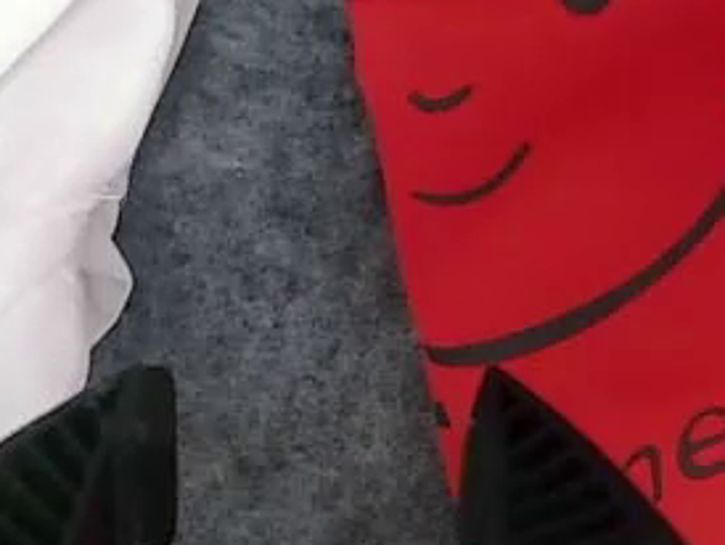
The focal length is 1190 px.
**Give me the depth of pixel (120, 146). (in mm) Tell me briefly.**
170 millimeters, roughly.

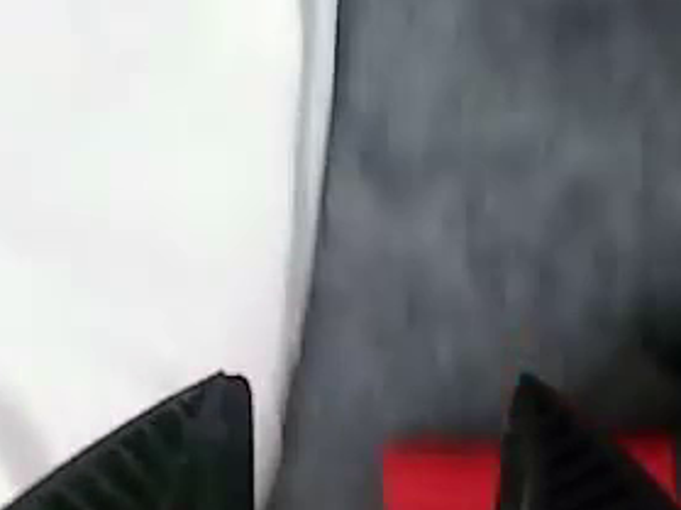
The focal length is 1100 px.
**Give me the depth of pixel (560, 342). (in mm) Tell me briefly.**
211 millimeters, roughly.

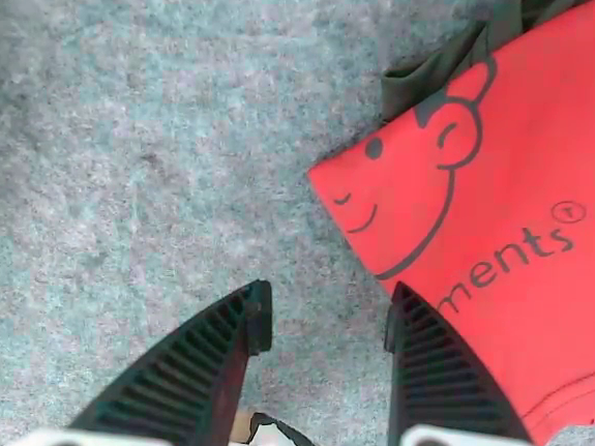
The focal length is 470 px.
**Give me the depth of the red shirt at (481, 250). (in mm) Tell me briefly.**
197 millimeters, roughly.

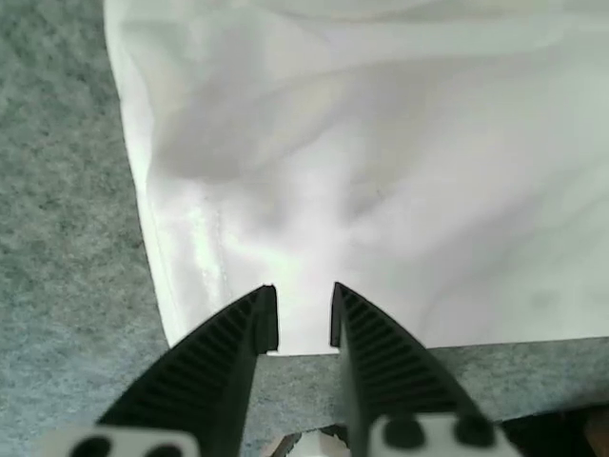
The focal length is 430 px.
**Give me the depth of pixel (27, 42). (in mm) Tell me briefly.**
99 millimeters, roughly.

